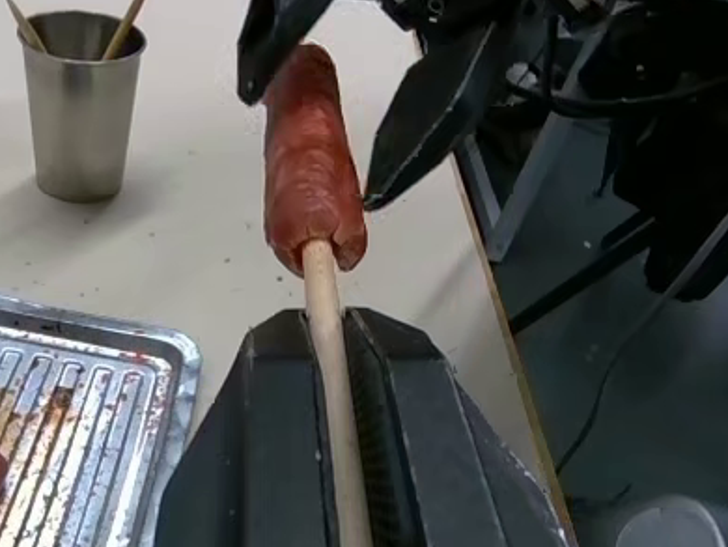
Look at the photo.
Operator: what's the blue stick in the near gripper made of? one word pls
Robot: Wood
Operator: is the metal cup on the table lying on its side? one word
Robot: No
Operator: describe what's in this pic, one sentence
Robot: A black gripper holds a wooden stick with a reddish sausage on its end while another black gripper reaches in around the sausage, over a pale table with a metal cup of sticks and a dirty ridged metal tray.
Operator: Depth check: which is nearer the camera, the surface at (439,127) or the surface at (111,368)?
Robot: the surface at (439,127)
